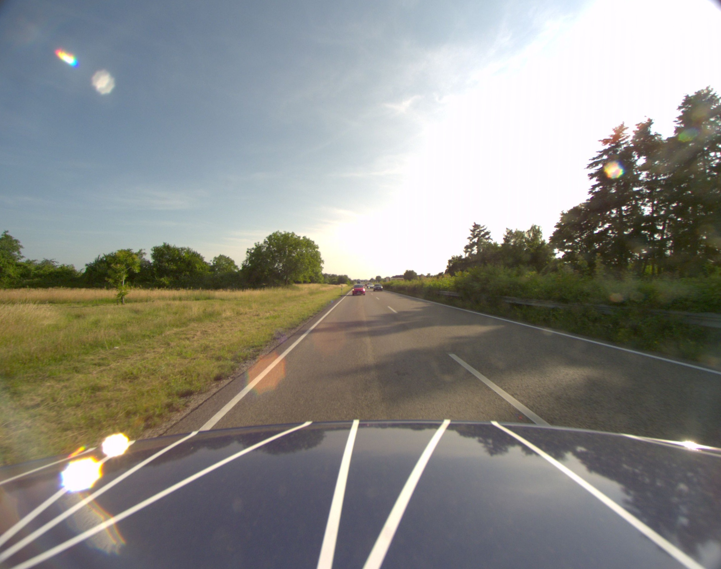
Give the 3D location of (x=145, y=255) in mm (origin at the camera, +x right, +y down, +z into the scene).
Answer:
(-35621, -4820, 43766)

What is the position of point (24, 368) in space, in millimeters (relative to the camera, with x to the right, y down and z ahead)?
(-7117, 1770, 5540)

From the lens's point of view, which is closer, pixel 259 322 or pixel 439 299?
pixel 259 322

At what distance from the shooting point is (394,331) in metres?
9.17

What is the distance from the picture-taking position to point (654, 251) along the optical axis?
23.9 m

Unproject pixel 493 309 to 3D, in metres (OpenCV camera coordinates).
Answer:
(6.47, 1.24, 13.27)

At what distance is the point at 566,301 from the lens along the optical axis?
28.4 ft

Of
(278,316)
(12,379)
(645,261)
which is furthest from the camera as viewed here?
(645,261)

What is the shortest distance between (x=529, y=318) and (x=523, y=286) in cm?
217

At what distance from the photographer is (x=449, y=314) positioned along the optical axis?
13.4 metres

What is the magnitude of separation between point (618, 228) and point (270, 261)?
4786cm

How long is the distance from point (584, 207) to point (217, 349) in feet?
118

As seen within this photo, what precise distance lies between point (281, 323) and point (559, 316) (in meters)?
10.1

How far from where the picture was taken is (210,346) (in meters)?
7.24

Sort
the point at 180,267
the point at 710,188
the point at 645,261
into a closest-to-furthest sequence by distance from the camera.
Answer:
the point at 710,188
the point at 645,261
the point at 180,267

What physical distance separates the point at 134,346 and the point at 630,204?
3931 cm

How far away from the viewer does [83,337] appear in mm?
8694

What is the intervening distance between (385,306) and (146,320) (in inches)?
514

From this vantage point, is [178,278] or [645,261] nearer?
[645,261]

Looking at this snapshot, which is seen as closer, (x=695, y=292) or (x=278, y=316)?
(x=695, y=292)

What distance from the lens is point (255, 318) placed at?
553 inches

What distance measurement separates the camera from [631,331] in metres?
6.52

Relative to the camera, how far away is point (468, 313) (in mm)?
13580
